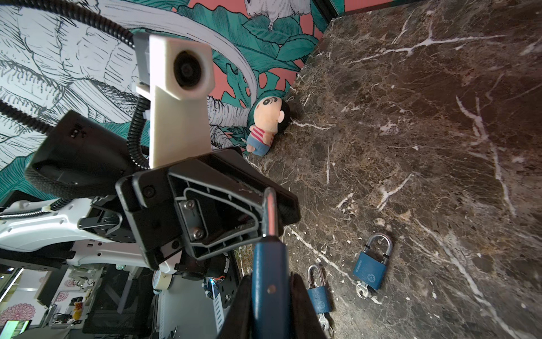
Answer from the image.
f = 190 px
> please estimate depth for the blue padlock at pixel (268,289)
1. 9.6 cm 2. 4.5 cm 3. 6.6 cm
3.
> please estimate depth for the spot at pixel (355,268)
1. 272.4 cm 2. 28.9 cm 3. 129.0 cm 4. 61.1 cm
2.
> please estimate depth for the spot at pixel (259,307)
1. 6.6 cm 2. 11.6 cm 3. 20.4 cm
1.
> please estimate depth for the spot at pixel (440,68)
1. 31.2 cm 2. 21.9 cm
1.
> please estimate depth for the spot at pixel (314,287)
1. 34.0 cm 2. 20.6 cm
1.
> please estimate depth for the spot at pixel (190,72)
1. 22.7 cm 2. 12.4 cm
2.
